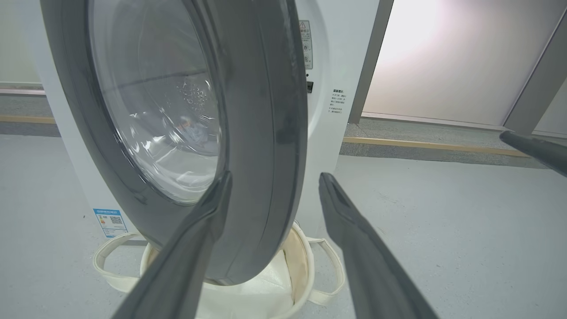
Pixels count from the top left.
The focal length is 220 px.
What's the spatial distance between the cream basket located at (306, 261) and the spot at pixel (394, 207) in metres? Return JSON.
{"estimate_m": 0.67}
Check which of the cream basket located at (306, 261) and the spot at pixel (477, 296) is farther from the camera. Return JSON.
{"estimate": "spot at pixel (477, 296)"}
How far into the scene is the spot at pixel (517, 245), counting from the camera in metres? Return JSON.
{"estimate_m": 0.78}
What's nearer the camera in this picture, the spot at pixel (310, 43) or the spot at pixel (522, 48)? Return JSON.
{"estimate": "spot at pixel (310, 43)"}
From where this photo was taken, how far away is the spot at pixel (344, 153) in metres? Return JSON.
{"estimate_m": 1.30}
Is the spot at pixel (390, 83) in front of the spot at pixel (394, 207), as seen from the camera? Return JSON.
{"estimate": false}
